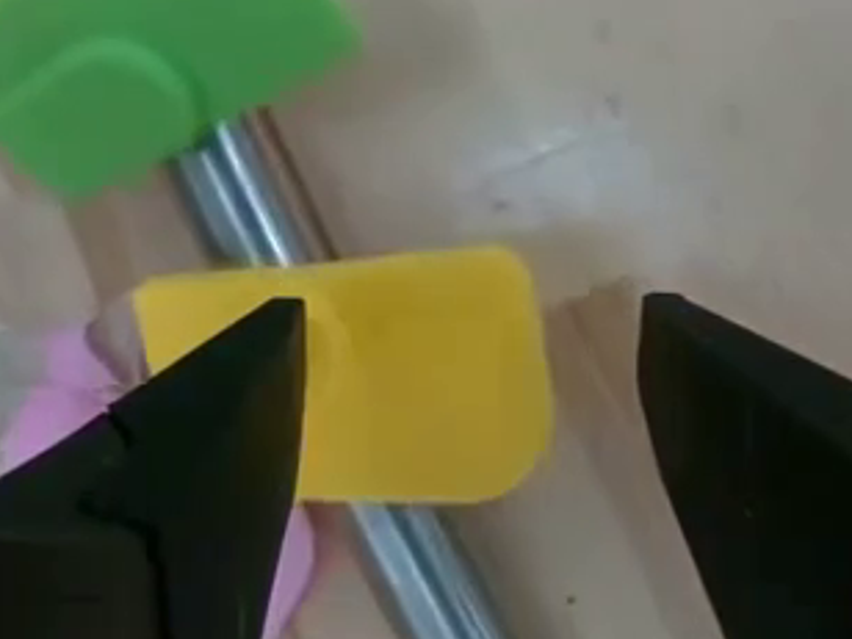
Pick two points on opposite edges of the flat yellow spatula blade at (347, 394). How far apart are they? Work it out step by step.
Actual size: about 3.2 cm
Opposite edges: (335, 265), (357, 499)
Size in pixels = sqrt((357 - 335)^2 + (499 - 265)^2) = 235 px
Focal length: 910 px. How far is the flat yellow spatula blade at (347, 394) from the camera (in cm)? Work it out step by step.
Distance from the camera = focal length * actual size / size in pixels = 910 * 3.2 / 235 = 12.4 cm
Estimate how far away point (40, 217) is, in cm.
16.7
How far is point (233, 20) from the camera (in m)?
0.109
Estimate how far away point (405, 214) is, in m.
0.142
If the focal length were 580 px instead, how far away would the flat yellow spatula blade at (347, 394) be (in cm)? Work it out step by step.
Distance from the camera = focal length * actual size / size in pixels = 580 * 3.2 / 235 = 7.9 cm
